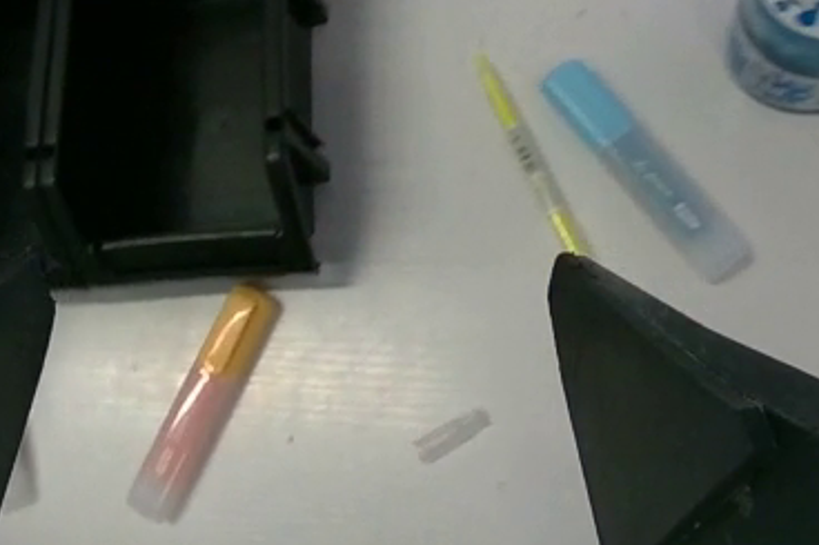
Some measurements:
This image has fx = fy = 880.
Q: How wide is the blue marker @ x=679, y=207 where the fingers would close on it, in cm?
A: About 2.4cm across.
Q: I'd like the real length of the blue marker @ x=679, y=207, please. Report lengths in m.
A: About 0.119m.
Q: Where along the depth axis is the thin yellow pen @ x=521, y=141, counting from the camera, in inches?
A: The depth is 16.4in.
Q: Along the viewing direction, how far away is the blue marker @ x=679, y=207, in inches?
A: The blue marker @ x=679, y=207 sits about 15.0in away.
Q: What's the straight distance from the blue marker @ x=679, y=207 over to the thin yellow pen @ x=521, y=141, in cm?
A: Approximately 7.7cm.
